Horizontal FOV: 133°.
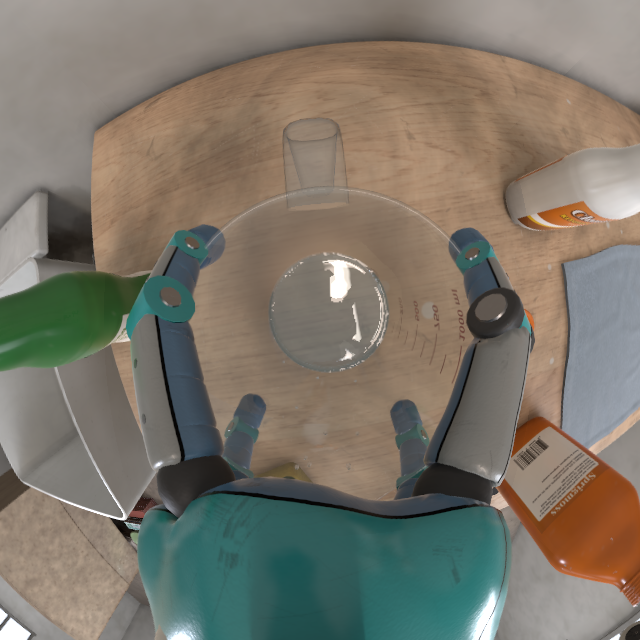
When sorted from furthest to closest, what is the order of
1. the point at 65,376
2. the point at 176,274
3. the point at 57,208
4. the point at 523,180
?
the point at 57,208
the point at 65,376
the point at 523,180
the point at 176,274

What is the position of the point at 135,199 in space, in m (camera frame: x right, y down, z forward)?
(-0.192, -0.125, 0.222)

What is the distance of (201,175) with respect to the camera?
218mm

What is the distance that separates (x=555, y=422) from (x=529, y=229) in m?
0.24

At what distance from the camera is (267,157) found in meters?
0.21

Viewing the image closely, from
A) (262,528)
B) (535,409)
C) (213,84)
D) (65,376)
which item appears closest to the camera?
(262,528)

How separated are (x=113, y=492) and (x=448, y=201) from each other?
0.63 metres

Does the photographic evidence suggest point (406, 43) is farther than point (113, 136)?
No

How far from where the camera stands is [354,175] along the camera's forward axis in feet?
0.71

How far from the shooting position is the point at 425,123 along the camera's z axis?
205 mm

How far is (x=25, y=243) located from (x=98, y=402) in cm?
30.4

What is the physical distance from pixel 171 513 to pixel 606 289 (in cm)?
44.5

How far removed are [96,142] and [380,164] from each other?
34.3cm

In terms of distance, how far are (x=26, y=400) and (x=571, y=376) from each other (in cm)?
125.3

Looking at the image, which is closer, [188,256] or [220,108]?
[188,256]

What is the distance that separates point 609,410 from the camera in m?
0.24

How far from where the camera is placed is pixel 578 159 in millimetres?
107

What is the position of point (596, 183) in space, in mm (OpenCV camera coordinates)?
(186, -92, 101)

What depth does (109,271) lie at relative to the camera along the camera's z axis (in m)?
0.23

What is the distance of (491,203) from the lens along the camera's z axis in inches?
8.44

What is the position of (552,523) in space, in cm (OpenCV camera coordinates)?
(19.5, 17.1, 12.5)

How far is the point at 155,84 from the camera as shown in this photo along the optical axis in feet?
0.62

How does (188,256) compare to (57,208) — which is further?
(57,208)
